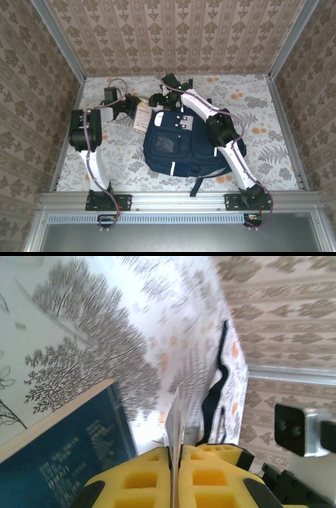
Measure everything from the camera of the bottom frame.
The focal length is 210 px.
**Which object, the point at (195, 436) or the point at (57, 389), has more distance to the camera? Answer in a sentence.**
Of the point at (195, 436) and the point at (57, 389), the camera is farther from the point at (195, 436).

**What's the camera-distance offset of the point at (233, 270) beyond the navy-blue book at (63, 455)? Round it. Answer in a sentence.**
How much farther the point at (233, 270) is than the navy-blue book at (63, 455) from the camera: 10 in.

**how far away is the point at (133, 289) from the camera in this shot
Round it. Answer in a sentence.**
In camera coordinates, the point at (133, 289) has a depth of 6 in.

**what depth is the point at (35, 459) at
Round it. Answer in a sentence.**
Relative to the camera, the point at (35, 459) sits at a depth of 4 in.

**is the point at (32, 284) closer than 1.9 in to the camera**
No.

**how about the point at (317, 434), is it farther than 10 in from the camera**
No.

